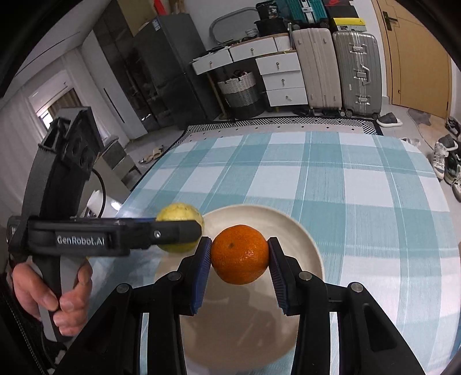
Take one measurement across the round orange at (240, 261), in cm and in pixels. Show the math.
Physical size ~ 4.1 cm
Endpoints: (240, 224), (240, 285)
Size in pixels = 285 - 224 = 61 px
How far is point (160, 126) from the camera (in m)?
2.228
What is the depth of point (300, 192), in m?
0.240
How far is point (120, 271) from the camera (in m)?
0.245
